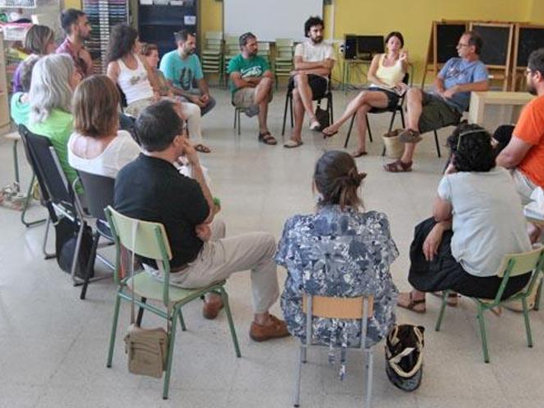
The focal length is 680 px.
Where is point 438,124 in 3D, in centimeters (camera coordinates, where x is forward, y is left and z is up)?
(564, -139, 66)

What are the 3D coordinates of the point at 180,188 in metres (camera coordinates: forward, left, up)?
(2.39, 0.32, 0.05)

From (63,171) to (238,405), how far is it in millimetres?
1458

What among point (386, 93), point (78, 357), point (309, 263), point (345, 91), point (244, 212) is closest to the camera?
point (309, 263)

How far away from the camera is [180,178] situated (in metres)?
2.41

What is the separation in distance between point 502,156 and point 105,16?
6.60 metres

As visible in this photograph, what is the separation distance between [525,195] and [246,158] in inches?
110

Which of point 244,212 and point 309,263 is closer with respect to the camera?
point 309,263

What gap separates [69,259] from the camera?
3.42 metres

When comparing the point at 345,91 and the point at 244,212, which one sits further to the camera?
the point at 345,91

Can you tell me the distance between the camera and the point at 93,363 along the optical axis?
2.71 metres

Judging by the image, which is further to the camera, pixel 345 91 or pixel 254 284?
pixel 345 91

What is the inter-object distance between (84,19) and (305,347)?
377 centimetres

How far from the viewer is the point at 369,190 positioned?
4920 mm

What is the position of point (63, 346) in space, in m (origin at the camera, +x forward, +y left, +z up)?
(2.82, 0.86, -0.58)

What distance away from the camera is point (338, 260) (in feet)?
7.38

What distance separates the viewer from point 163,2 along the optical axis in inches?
352

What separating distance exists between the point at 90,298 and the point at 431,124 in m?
3.42

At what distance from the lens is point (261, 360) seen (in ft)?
9.00

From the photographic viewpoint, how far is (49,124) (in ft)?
11.1

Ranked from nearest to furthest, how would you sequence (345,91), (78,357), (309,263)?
(309,263) < (78,357) < (345,91)

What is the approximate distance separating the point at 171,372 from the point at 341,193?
3.26ft

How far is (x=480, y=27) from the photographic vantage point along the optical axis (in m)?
8.32
